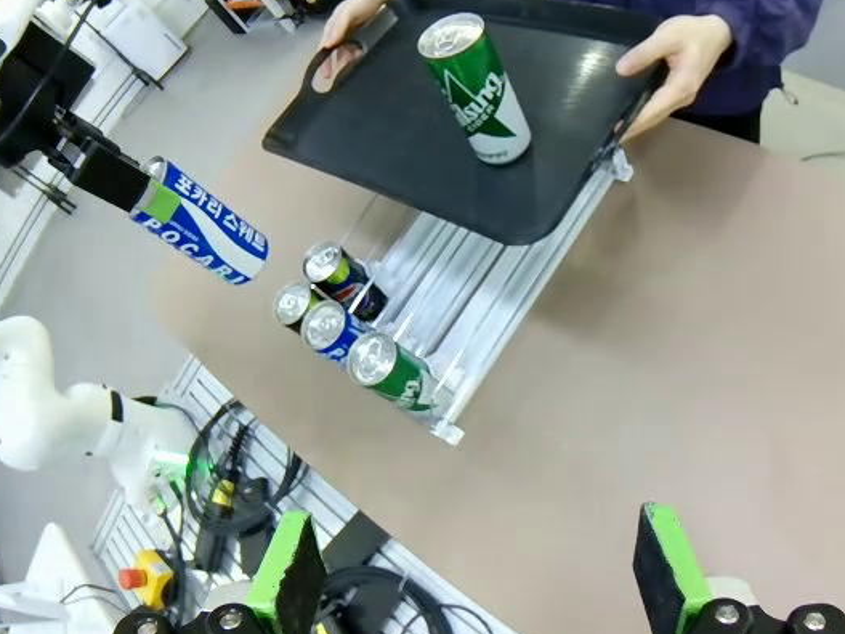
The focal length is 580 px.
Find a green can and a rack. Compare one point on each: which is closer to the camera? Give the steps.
Green can: pixel (382, 363), depth ≈ 51.3 cm
Rack: pixel (460, 289), depth ≈ 67.8 cm
Depths: 51.3 < 67.8
Answer: green can
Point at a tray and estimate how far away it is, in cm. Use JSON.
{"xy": [382, 130], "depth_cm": 58.2}
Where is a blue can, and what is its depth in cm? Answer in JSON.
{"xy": [193, 219], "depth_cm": 39.2}
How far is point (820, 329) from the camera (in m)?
0.522
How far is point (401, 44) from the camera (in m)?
0.642
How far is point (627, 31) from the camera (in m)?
0.507
